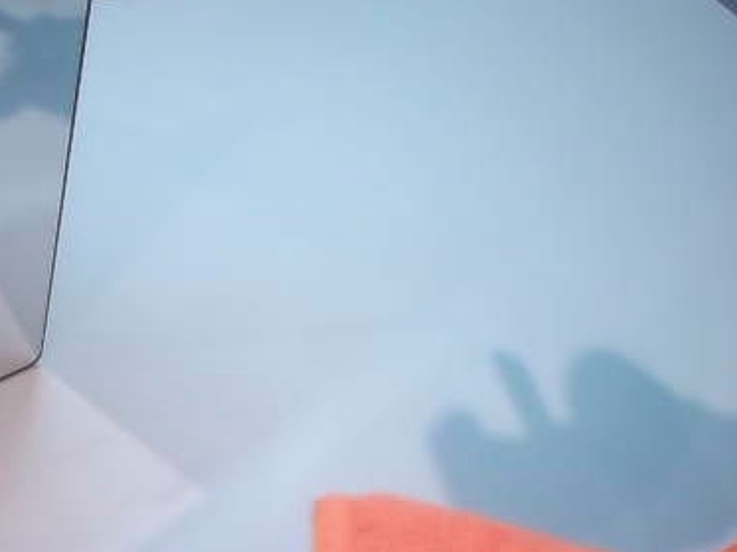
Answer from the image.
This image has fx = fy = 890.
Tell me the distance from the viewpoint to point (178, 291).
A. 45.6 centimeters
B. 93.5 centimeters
A. 45.6 centimeters

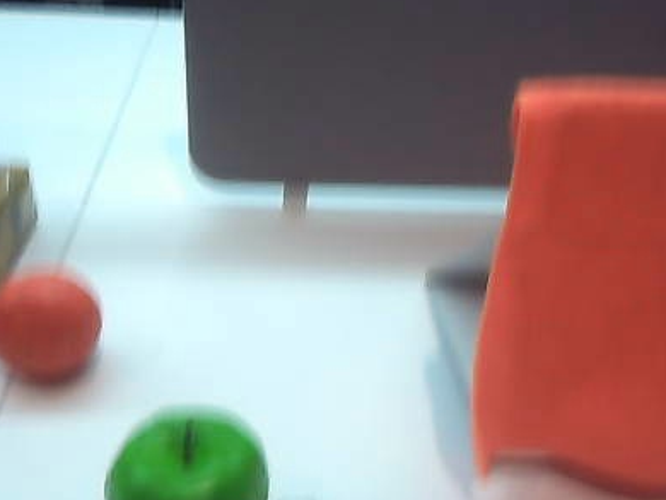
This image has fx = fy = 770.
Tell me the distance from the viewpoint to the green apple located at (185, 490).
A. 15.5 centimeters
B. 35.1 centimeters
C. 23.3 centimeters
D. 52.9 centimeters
B. 35.1 centimeters

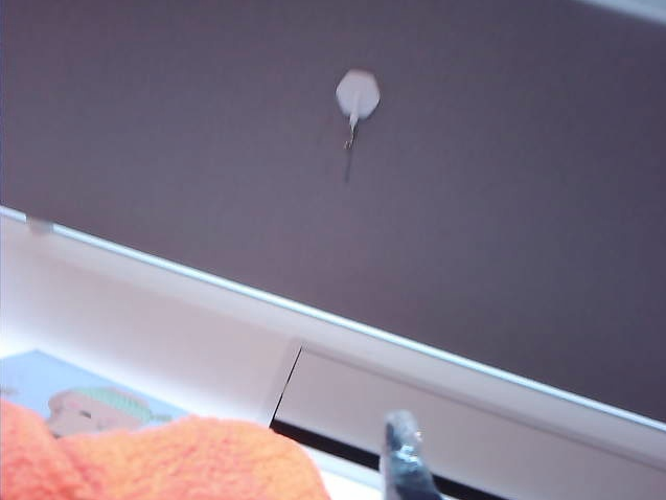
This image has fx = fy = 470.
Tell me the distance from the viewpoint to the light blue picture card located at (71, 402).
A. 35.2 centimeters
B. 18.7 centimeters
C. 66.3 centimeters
A. 35.2 centimeters

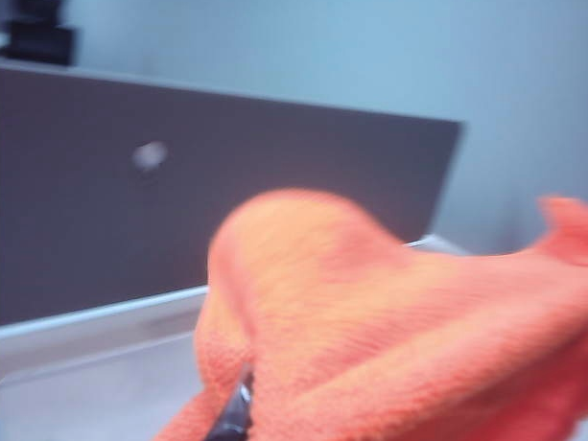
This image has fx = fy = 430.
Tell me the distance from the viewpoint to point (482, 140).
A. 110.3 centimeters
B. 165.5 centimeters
A. 110.3 centimeters

